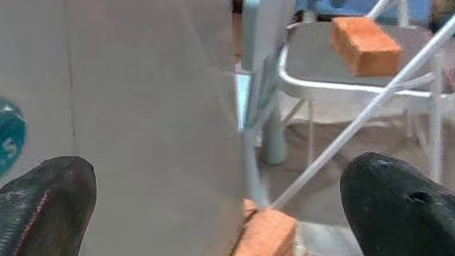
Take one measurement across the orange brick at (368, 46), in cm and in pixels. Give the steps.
Actual span ≈ 15.7 cm
Edge pixels: (334, 46), (400, 46)
Apparent span = 400 - 334 = 66 px
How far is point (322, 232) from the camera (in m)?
1.072
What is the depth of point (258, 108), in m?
1.011
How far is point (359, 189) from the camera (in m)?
0.094
